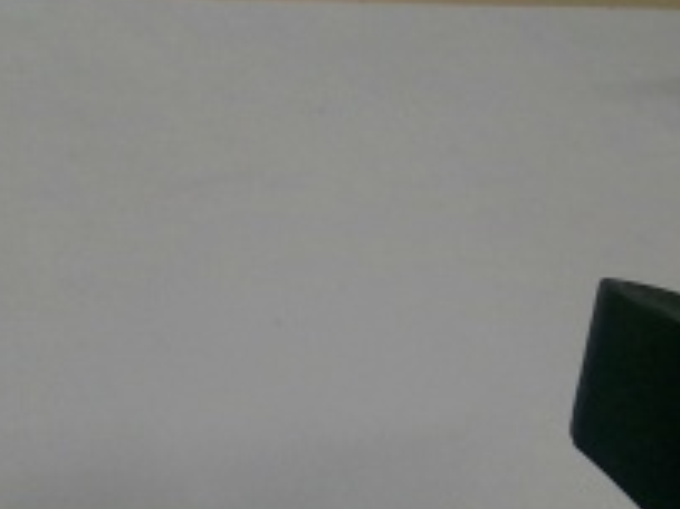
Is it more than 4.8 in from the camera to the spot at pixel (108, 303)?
yes
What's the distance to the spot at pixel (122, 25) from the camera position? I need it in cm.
35.6 cm.
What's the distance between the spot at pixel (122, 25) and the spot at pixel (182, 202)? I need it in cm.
I'd say 13.6 cm.
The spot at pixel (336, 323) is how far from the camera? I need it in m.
Approximately 0.250 m.
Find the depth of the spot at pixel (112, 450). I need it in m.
Its depth is about 0.187 m.
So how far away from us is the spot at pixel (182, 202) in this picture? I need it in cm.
27.2 cm or so.
